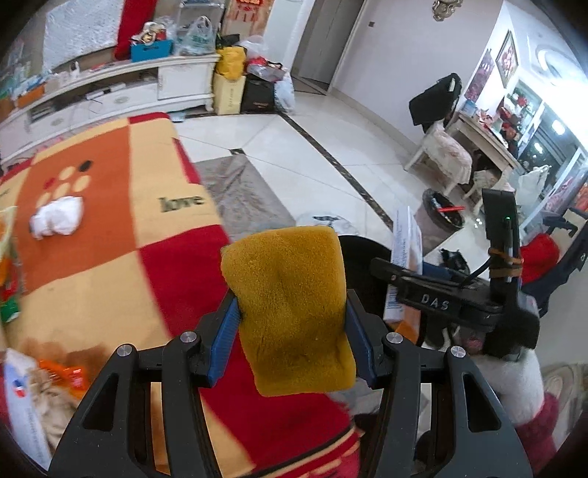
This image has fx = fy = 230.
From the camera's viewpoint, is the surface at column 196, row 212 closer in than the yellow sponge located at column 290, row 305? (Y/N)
N
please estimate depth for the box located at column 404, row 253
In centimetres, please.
21.0
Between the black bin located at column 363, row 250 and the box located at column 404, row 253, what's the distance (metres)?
0.133
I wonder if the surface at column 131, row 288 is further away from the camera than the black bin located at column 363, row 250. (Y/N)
N
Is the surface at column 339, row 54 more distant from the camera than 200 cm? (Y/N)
Y
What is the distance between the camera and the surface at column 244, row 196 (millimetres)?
998
